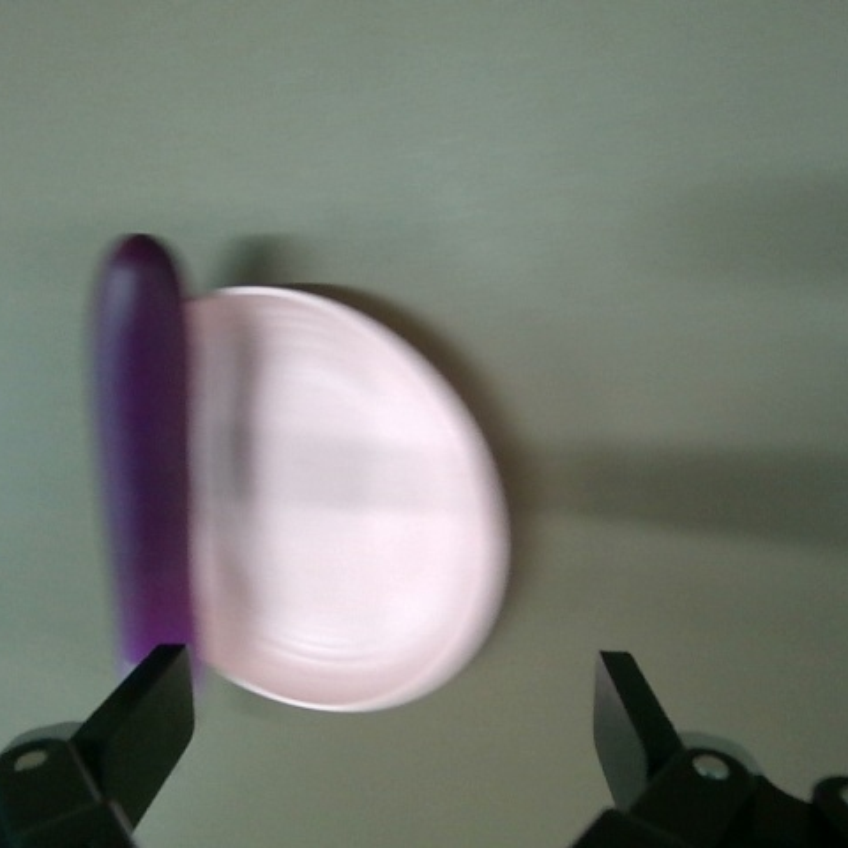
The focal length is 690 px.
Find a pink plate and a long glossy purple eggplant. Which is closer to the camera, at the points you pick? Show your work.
Pink plate: at (352, 516), depth ≈ 30.4 cm
Long glossy purple eggplant: at (140, 322), depth ≈ 24.3 cm
Comparison: 24.3 < 30.4
Closer to the camera: long glossy purple eggplant
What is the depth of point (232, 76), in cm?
27.0
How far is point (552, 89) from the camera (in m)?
0.23
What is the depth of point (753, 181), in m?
0.22
